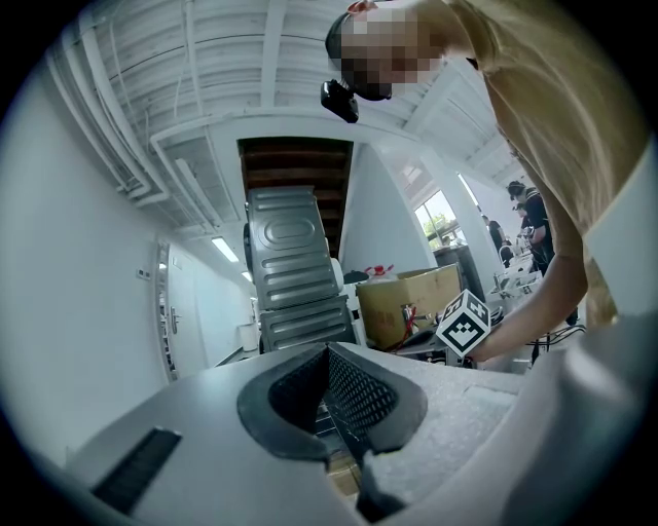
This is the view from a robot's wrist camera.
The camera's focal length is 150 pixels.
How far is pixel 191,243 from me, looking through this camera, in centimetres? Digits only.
214.3
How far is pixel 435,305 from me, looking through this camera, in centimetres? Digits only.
78.4
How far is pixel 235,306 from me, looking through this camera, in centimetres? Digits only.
374.3
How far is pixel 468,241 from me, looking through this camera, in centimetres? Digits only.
142.4
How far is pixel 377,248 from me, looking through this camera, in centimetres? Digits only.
175.8
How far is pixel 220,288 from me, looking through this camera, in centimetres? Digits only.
309.0
